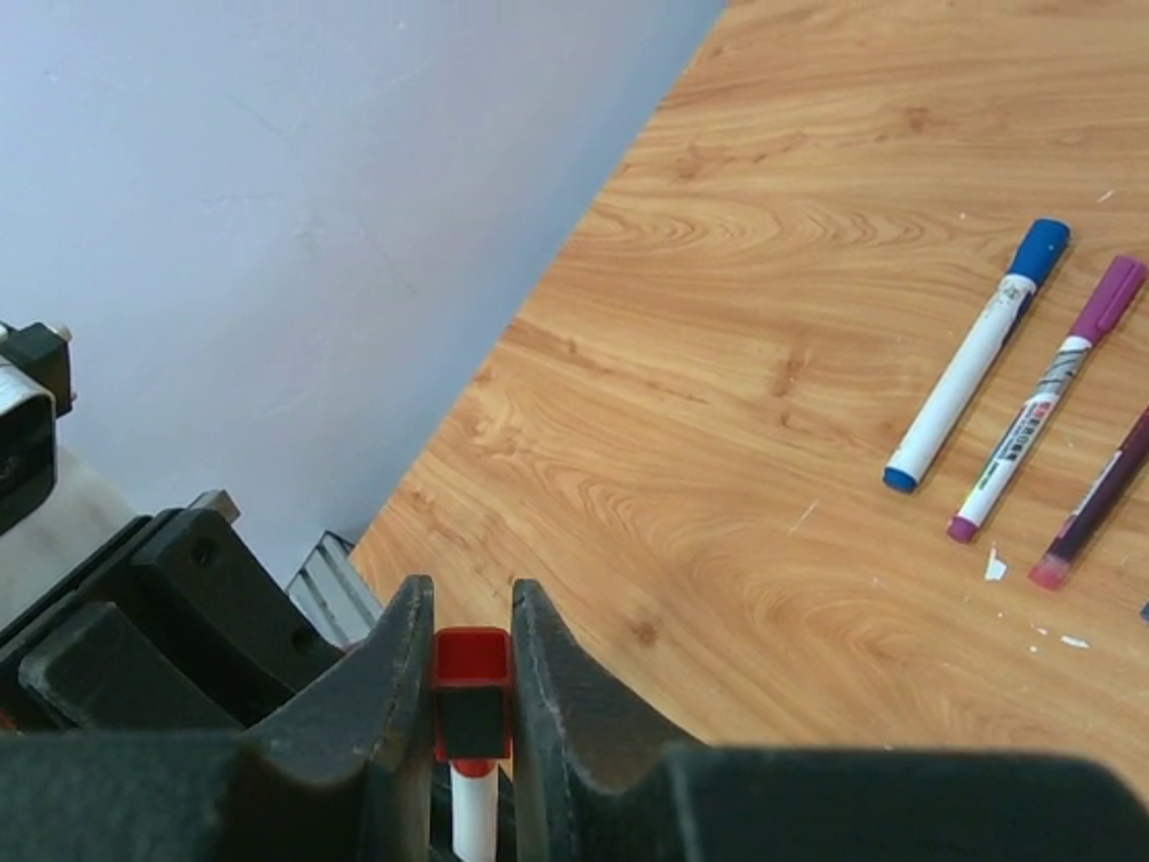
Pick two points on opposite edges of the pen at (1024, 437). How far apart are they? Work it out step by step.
True size ≈ 13.9 cm
Edges: (960, 540), (1134, 261)
Apparent size = √((1134 - 960)² + (540 - 261)²) = 329 px
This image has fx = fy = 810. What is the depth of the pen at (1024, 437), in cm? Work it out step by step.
Distance from the camera = focal length · true size / apparent size = 810 · 13.9 / 329 = 34.2 cm
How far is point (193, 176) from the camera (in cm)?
63.6
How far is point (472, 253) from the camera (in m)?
0.755
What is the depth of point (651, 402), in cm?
53.5
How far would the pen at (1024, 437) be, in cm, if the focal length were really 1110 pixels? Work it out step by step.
Distance from the camera = focal length · true size / apparent size = 1110 · 13.9 / 329 = 46.9 cm
